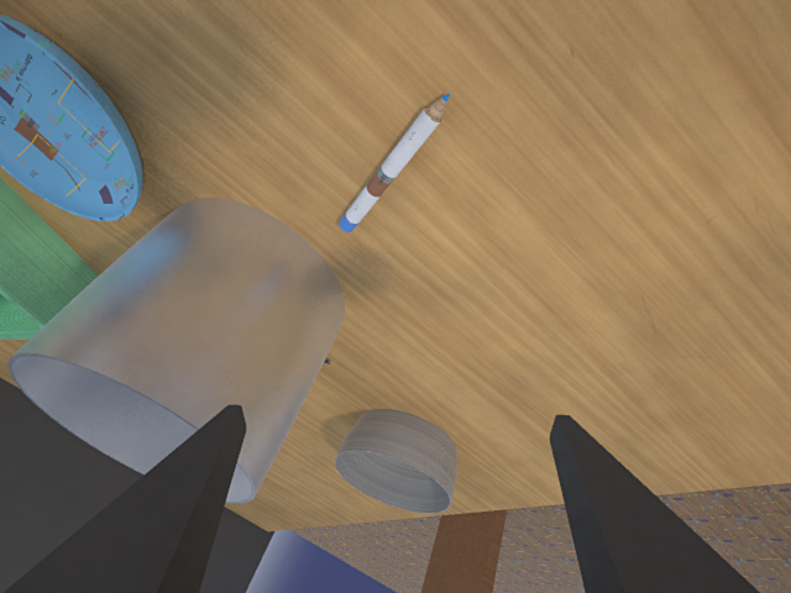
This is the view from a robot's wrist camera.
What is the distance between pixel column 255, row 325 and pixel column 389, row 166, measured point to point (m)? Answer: 0.108 metres
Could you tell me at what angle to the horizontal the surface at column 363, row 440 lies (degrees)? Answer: 87 degrees
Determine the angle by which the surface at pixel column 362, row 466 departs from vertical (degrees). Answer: 6 degrees
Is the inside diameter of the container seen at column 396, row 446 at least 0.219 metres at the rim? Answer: Nope
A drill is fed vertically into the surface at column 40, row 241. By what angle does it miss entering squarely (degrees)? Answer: 90 degrees
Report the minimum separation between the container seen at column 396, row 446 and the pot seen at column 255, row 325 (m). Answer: 0.082 metres
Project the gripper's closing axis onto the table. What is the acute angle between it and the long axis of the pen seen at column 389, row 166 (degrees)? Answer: 58 degrees
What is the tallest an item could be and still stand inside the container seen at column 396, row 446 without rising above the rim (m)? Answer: 0.042 metres
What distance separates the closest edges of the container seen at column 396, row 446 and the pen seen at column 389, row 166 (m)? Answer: 0.192 metres
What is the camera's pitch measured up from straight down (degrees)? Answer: 50 degrees
